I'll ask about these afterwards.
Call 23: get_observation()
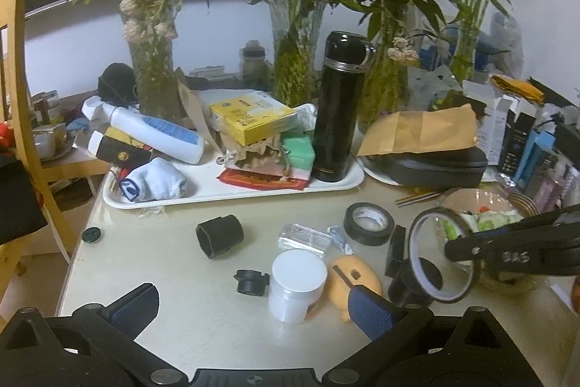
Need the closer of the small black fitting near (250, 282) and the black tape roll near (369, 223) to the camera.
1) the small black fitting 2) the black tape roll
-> 1
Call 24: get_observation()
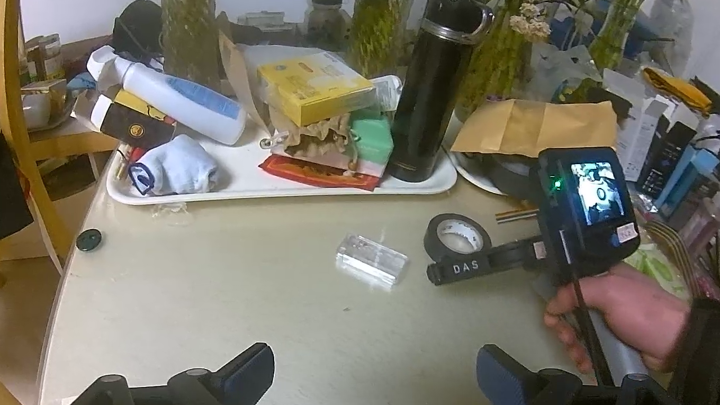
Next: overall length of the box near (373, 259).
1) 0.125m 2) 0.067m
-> 2
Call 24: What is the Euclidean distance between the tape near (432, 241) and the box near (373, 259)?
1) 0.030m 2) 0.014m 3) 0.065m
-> 3
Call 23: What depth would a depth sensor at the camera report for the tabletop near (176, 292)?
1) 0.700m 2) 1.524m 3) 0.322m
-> 3
